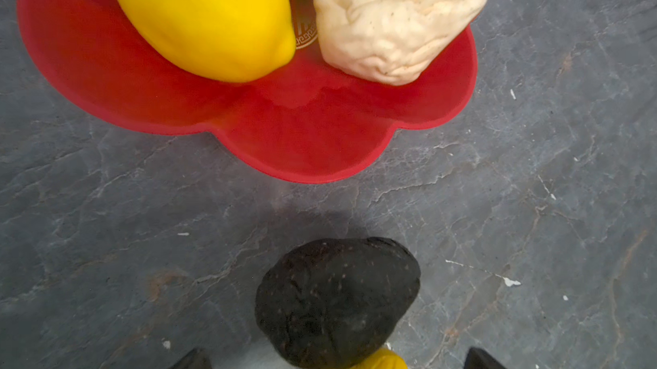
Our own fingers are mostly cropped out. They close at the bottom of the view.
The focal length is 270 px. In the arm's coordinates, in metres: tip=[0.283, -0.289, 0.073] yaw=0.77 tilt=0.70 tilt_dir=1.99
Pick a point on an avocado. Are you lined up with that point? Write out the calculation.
Avocado: at (337, 301)
Spot straight below the gripper: (324, 348)
Offset right in the image ~ 0.004 m
Offset up in the image ~ 0.017 m
Image right, in the arm's axes = (cos(yaw), sin(yaw)) = (cos(0.77), sin(0.77)) = (0.718, 0.696)
Image up, in the arm's axes = (-sin(yaw), cos(yaw)) = (-0.696, 0.718)
Move = offset right * image right + offset up * image up = 0.004 * (0.718, 0.696) + 0.017 * (-0.696, 0.718) = (-0.009, 0.015) m
Target = tip + move = (0.283, -0.289) + (-0.009, 0.015) = (0.274, -0.274) m
Distance to move = sqrt((-0.009)**2 + 0.015**2) = 0.017 m
Lined up (within 0.02 m)? 0.017 < 0.02, so yes
